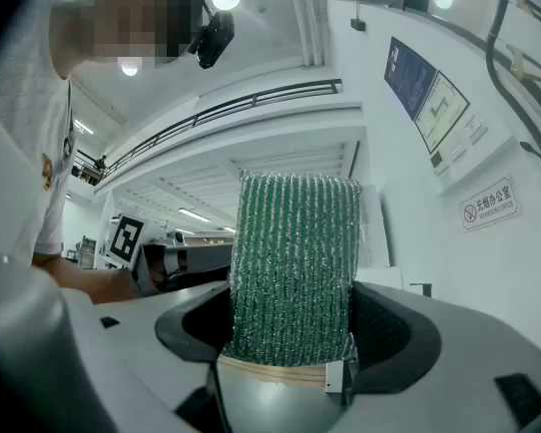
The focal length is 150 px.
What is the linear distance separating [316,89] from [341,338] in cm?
287.6

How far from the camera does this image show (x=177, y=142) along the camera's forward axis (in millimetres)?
2003

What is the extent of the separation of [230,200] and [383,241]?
3.527 m

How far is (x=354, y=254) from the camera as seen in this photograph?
0.090m

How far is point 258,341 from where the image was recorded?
0.268 ft

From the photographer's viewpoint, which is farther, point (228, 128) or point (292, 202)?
point (228, 128)

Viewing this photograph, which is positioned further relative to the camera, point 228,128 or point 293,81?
point 293,81

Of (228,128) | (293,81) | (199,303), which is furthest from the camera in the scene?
(293,81)

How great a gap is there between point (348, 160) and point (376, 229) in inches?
54.98

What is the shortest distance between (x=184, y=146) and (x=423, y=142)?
2.678 m

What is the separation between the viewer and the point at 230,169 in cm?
239.4

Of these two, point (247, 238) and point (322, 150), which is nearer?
point (247, 238)

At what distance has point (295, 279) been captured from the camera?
3.51 inches

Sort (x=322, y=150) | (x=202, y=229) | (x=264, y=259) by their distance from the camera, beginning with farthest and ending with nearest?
1. (x=202, y=229)
2. (x=322, y=150)
3. (x=264, y=259)

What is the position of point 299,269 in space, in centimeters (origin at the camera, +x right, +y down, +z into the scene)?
(1.8, 3.4, 9.1)

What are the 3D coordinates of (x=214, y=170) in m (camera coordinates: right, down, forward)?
(-1.052, -0.841, 2.657)

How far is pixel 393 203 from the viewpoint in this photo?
0.900 m

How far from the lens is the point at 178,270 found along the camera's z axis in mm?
164

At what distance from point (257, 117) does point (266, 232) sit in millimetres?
1934

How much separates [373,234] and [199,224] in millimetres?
5977

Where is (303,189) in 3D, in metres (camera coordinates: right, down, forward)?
(0.023, -0.019, 0.101)

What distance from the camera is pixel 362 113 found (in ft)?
4.069

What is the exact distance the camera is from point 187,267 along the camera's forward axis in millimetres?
164
